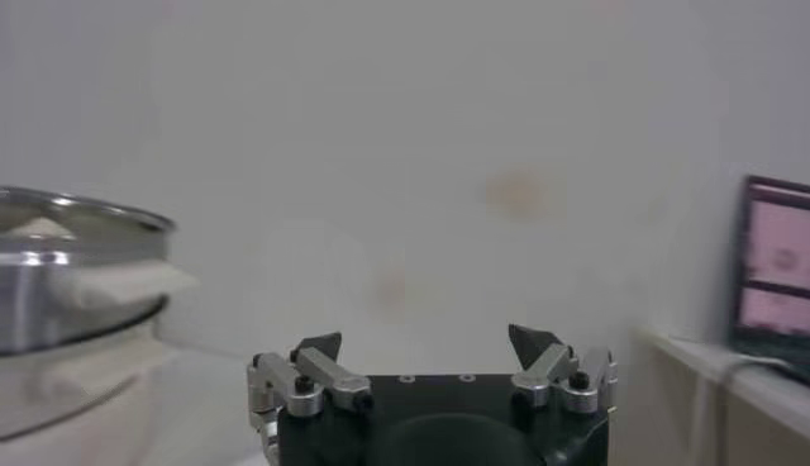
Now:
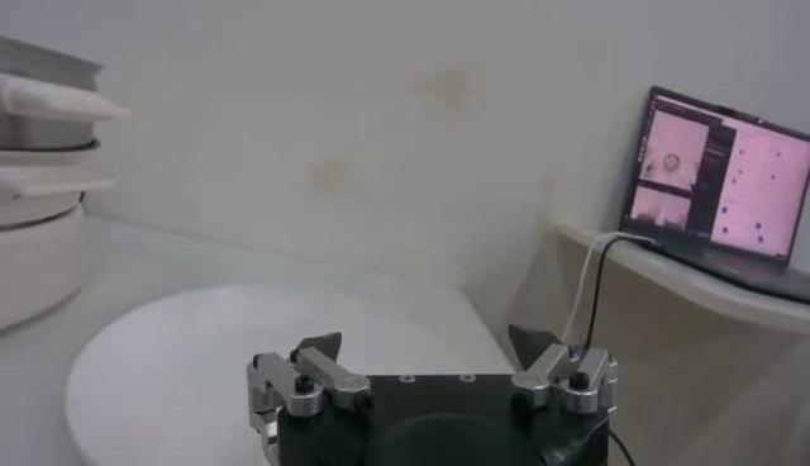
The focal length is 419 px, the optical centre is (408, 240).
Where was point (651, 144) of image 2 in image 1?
[755, 240]
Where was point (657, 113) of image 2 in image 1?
[757, 204]
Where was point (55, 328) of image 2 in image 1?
out of view
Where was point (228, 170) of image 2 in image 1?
[292, 294]
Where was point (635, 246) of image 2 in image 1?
[767, 373]
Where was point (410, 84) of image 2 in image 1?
[474, 196]
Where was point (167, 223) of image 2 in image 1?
[232, 350]
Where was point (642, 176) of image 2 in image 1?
[749, 276]
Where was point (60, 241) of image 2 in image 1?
[121, 414]
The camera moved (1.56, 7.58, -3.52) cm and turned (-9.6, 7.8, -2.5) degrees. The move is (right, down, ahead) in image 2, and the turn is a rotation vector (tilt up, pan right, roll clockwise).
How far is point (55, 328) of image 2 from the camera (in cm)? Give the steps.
Same point in image 1: out of view, so can't triangulate
Depth by eye ≈ 35.3 cm
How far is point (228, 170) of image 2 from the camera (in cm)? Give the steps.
Same point in image 1: (292, 294)
Lens distortion: small
Corrected for the turn = (292, 294) rotated by (9.6, -7.8, 2.5) degrees = (228, 218)
Shift in y = 218 - 170 = 48 px
Pixels from centre = 218 - 240 = -22 px
Depth = (focal length * move down - pixels from centre * move ahead) / shift = (419 * 7.58 - (-22) * (-3.52)) / 48 = (3176.02 - 77.44) / 48 = 3098.58 / 48 = 64.6 cm
